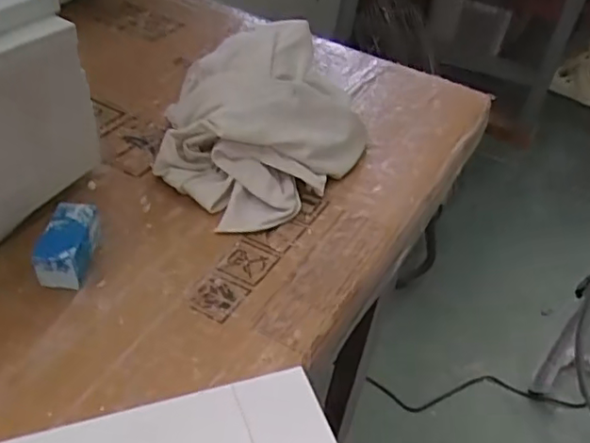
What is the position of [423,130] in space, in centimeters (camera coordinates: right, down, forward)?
(11.3, -8.0, 53.6)

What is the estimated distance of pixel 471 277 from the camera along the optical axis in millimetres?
1676

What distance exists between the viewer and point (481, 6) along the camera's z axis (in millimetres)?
2187

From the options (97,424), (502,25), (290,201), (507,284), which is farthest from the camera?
(502,25)

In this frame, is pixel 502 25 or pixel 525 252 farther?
pixel 502 25

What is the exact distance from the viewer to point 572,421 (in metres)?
1.261

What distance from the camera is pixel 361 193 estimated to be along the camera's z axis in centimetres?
46.9

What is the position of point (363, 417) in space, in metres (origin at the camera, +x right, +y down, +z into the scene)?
(0.133, 0.382, 1.196)

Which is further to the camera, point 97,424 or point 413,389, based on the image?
point 413,389

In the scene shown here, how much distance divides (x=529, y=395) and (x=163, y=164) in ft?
3.639

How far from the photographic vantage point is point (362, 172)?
490 millimetres

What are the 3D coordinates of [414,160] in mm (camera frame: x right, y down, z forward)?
(98, -50, 503)

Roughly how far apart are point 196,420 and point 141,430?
0.026 m

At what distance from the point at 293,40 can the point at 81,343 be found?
0.273 m

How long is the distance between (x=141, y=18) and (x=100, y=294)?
36.8 centimetres

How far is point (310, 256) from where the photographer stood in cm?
41.0

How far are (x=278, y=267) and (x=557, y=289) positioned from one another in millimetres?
1534

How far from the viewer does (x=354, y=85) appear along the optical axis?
0.604m

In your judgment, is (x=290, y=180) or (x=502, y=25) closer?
(x=290, y=180)

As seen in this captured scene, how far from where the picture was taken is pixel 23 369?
1.044 feet

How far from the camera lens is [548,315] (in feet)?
4.771

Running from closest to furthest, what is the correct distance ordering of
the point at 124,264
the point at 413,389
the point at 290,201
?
the point at 124,264, the point at 290,201, the point at 413,389

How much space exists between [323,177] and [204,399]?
8.25 inches
